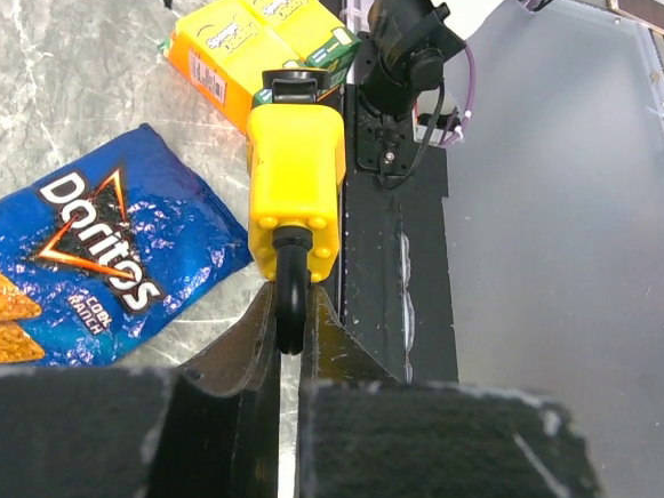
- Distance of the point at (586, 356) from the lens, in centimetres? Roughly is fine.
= 49
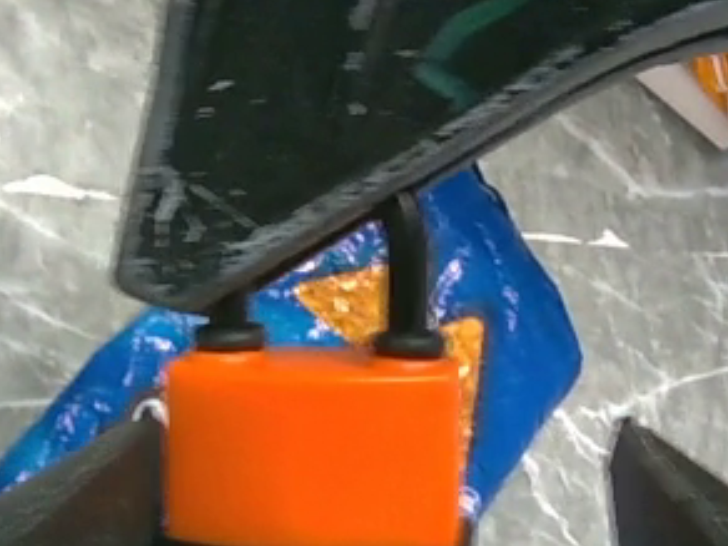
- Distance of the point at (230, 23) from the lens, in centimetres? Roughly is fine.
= 13
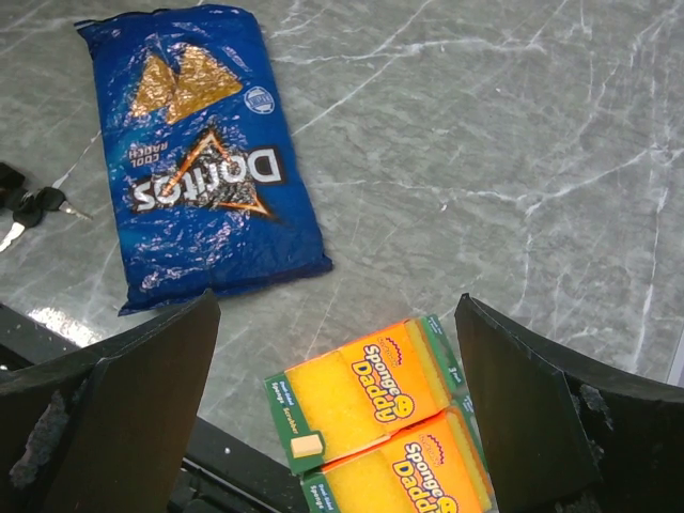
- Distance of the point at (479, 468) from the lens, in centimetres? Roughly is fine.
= 31
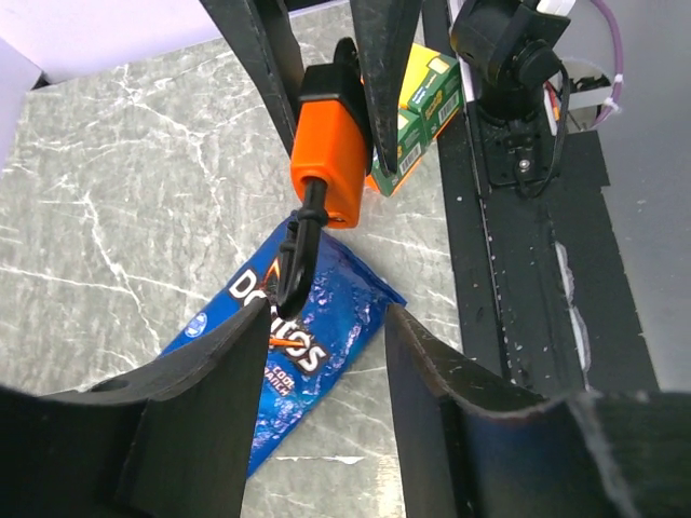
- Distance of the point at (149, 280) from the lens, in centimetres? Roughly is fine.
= 54
